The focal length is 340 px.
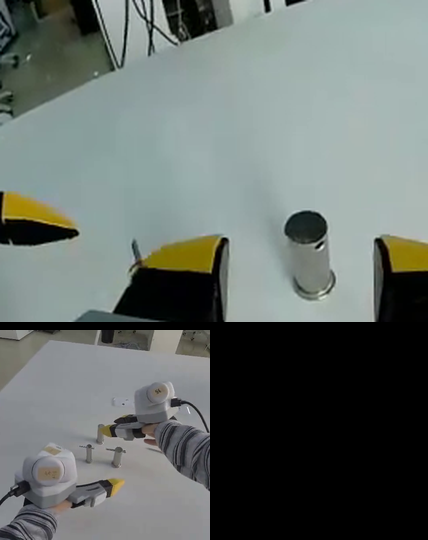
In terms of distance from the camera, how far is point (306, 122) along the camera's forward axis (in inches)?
11.77

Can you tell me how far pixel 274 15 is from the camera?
0.510 m

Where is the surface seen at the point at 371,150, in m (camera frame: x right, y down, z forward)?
(0.126, -0.005, 0.252)

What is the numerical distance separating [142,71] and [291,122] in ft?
0.822

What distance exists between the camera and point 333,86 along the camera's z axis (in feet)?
1.073

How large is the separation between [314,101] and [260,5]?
183.0 cm

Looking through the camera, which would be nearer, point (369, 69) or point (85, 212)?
point (85, 212)

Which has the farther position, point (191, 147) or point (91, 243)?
point (191, 147)

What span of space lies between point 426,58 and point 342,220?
25.1cm

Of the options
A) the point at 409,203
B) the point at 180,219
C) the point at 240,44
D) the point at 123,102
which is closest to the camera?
the point at 409,203

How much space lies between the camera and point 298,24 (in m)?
0.463

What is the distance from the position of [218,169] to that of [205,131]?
0.186ft

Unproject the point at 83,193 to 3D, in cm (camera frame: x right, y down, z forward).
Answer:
(-12.3, 3.5, 30.0)

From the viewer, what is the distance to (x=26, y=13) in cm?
408.5

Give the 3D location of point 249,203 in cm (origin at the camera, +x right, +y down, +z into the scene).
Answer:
(2.5, 3.2, 24.9)

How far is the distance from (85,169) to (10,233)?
16.3cm

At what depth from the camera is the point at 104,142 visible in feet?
1.153

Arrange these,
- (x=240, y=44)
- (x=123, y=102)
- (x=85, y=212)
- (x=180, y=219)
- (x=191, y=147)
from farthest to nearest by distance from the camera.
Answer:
(x=240, y=44), (x=123, y=102), (x=191, y=147), (x=85, y=212), (x=180, y=219)

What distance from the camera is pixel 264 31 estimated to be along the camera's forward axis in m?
0.471

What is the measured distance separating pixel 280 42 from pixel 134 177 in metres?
0.274

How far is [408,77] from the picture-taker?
30.8cm

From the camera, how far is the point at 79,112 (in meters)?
0.416

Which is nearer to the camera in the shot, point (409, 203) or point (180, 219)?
point (409, 203)
